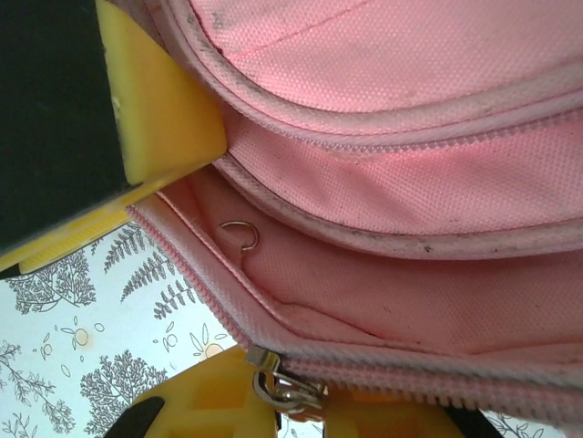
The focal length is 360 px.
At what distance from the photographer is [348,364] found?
72mm

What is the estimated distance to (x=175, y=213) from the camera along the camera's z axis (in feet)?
0.301

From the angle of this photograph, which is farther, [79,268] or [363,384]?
[79,268]

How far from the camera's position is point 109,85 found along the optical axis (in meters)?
0.064

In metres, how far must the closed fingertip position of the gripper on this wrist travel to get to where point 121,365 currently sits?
0.135

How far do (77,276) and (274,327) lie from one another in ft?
0.534

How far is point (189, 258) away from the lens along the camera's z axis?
8.7cm

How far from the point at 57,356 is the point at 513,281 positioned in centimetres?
22.5

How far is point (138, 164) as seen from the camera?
6.5cm

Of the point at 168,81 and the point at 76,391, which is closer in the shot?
the point at 168,81

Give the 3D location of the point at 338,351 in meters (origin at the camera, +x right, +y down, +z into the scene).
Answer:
(0.009, 0.026, 0.071)

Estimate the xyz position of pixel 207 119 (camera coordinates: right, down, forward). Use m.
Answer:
(-0.022, -0.025, 0.090)

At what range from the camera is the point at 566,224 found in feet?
0.237

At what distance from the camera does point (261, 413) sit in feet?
0.196

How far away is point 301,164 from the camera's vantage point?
9.0cm

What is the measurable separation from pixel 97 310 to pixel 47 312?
0.115 feet

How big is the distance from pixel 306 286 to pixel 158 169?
1.78 inches

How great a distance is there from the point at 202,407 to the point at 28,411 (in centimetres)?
20.7

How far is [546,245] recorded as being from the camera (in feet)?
0.243

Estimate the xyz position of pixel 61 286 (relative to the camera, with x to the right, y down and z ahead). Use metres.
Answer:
(-0.130, 0.038, 0.196)

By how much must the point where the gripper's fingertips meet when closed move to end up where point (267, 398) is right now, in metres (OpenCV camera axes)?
(-0.006, -0.002, -0.028)

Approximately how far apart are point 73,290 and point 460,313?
196 mm

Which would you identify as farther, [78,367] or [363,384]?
[78,367]

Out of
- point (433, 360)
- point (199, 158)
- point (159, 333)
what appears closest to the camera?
point (433, 360)

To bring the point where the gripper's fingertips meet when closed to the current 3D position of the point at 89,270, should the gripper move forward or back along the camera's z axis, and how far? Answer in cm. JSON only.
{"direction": "forward", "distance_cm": 9.7}

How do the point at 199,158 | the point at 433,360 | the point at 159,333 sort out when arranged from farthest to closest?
the point at 159,333
the point at 199,158
the point at 433,360

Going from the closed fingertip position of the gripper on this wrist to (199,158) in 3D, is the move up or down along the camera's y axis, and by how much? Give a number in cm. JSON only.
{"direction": "up", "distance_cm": 5.0}
